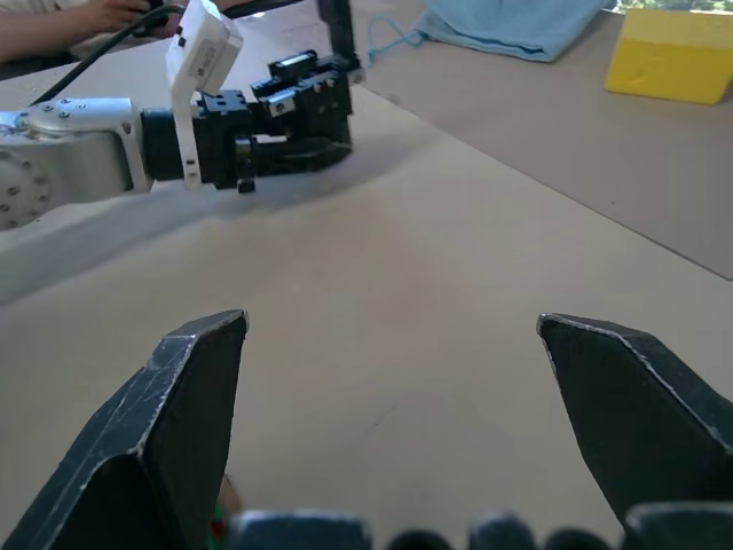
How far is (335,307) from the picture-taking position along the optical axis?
25.4 centimetres

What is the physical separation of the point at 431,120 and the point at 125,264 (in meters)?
0.265

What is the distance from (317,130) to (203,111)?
7.7 centimetres

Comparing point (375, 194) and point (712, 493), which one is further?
point (375, 194)

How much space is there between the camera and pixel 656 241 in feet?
0.873

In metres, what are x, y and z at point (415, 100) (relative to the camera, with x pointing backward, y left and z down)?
(-0.420, -0.044, -0.161)

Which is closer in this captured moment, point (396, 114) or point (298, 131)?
point (298, 131)

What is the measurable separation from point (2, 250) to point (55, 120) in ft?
0.353

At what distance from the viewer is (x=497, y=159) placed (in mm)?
338

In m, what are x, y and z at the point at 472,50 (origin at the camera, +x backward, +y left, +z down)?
(-0.497, -0.116, -0.246)

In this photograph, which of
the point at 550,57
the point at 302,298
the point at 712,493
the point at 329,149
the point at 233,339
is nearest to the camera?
the point at 712,493

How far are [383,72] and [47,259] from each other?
0.351 metres

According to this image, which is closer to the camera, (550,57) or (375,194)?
(375,194)

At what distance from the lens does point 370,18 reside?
1.951ft

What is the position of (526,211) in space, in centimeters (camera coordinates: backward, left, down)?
(-29.4, -10.3, -4.0)

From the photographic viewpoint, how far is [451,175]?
12.98 inches

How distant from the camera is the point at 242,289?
0.268 meters

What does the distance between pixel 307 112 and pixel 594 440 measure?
27.6 centimetres

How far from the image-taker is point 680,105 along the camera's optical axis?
378 millimetres

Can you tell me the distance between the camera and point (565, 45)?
0.468 metres

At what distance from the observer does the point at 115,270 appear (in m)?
0.284

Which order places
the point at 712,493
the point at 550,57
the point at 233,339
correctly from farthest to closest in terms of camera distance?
the point at 550,57, the point at 233,339, the point at 712,493

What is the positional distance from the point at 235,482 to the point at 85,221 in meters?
0.233
